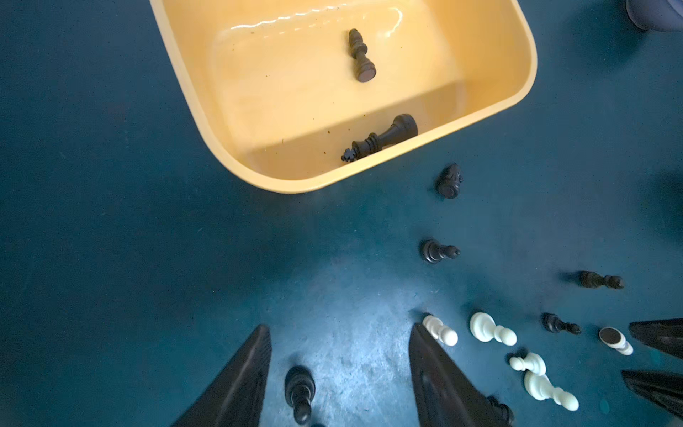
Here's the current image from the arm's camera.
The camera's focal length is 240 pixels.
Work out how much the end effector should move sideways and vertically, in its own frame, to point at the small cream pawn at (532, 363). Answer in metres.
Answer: 0.162 metres to the right; 0.111 metres down
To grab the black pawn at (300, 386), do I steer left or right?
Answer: Left
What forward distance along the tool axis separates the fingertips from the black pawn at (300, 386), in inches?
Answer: About 1.2 inches
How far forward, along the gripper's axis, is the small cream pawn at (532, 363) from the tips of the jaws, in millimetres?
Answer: About 61 millimetres
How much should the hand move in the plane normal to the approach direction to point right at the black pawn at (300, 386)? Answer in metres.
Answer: 0.026 metres to the left; 0.083 metres down
